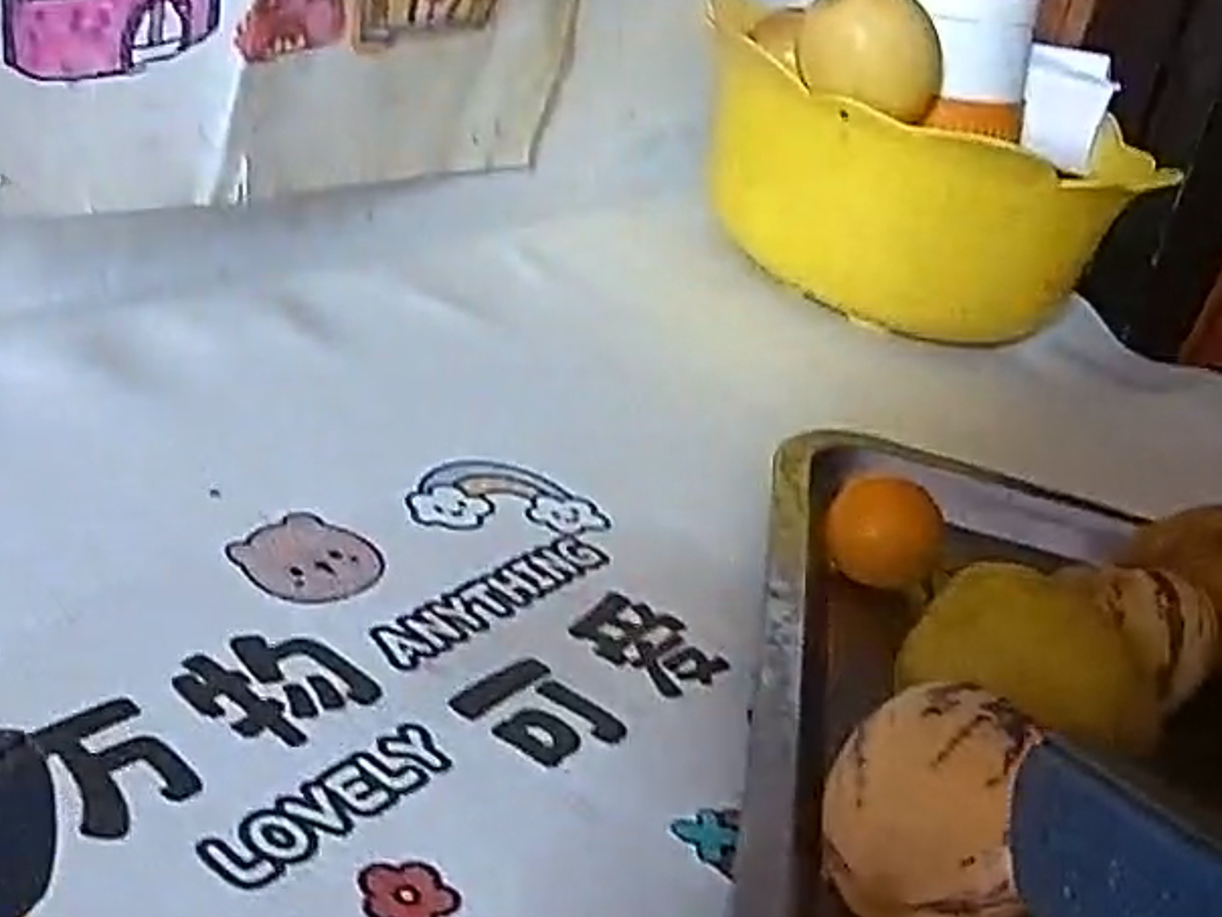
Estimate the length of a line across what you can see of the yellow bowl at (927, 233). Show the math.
Real span ≈ 16.5 cm
Opposite edges: (715, 127), (1091, 260)
Span in the image = √((1091 − 715)² + (260 − 127)²) = 399 px
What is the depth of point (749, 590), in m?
0.400
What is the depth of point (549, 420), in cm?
46.2
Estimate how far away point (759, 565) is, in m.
0.414
